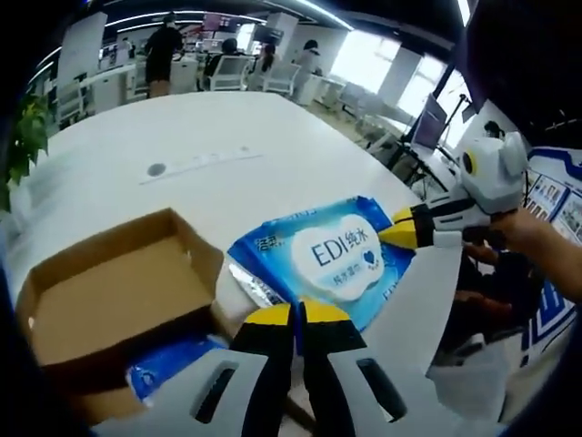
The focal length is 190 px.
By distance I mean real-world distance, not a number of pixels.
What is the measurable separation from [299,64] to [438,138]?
294.0cm

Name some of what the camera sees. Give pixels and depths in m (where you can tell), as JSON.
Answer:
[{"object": "blue wipes pack", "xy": [332, 259], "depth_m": 0.153}, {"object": "open cardboard box", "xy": [109, 300]}, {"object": "white worktop", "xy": [273, 155], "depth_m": 0.450}]

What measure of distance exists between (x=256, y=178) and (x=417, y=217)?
11.60 inches

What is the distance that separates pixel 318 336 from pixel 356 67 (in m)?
5.541

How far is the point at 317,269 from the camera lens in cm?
14.2

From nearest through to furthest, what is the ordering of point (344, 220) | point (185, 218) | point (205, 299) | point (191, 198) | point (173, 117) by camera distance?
point (205, 299) < point (344, 220) < point (185, 218) < point (191, 198) < point (173, 117)

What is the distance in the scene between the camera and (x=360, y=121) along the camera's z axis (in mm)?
2233

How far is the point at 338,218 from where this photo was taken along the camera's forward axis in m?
0.188

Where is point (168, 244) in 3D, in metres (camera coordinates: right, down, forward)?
(-0.160, 0.034, 0.197)

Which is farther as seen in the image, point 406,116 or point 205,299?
point 406,116

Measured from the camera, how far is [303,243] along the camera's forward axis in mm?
151

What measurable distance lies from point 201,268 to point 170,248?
81mm

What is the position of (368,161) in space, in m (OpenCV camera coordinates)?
(0.251, -0.197, 0.633)

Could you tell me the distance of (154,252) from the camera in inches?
7.27

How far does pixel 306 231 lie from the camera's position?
160 millimetres

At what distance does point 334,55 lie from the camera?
3779 mm

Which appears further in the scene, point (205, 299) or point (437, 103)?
point (437, 103)

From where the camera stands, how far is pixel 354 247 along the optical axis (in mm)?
173
